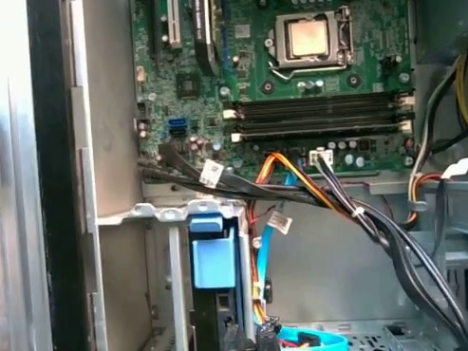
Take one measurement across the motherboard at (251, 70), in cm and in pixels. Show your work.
Actual size ≈ 24.3 cm
Endpoints: (135, 70), (412, 70)
Apparent size = 412 − 135 = 277 px
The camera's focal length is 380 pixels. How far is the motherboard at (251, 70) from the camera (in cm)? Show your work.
Depth = focal length × actual size / apparent size = 380 × 24.3 / 277 = 33.3 cm
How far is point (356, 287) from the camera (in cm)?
35.4
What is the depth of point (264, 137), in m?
0.318
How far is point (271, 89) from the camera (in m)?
0.332
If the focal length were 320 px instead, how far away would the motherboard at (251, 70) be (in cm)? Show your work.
Depth = focal length × actual size / apparent size = 320 × 24.3 / 277 = 28.1 cm
